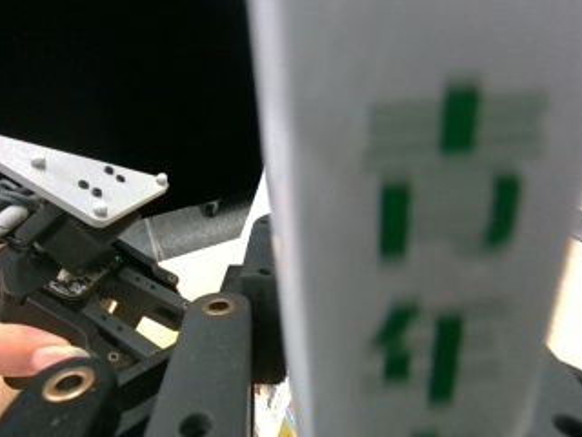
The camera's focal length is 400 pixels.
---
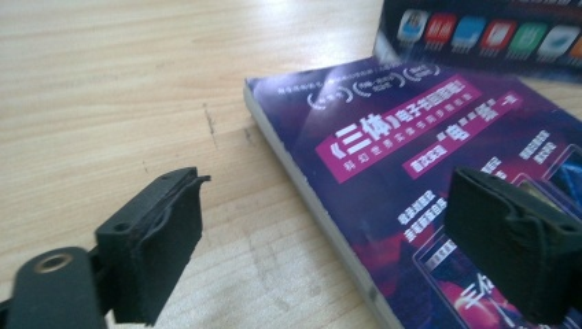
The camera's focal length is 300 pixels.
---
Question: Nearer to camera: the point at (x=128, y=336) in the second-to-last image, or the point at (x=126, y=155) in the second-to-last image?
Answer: The point at (x=128, y=336) in the second-to-last image.

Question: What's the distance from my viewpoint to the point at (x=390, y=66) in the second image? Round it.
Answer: 8 in.

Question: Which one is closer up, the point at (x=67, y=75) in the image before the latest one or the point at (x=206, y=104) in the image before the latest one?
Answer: The point at (x=67, y=75) in the image before the latest one.

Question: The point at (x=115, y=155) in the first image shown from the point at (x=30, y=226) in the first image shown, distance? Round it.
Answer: 44 in.

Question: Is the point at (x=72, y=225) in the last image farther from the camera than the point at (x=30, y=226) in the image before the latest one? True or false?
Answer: False.

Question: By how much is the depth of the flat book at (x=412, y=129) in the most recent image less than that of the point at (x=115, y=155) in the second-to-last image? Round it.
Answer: 41 in.

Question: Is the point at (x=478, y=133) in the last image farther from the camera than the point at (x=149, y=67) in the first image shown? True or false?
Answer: False.

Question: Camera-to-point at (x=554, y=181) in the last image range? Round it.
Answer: 6 in.

